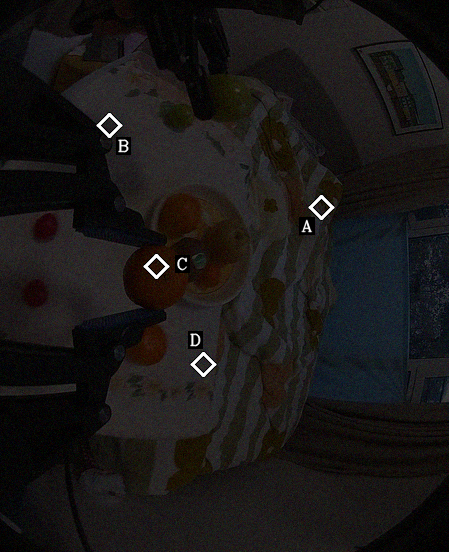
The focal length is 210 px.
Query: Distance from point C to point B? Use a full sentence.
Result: The distance separating point B and point C is roughly 316 millimeters.
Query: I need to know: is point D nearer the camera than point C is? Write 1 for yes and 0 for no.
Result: 0
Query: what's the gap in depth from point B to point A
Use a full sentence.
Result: Measured from the camera, point A sits behind point B by 711 millimeters.
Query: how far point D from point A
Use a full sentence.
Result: The actual distance between point D and point A is close to 989 millimeters.
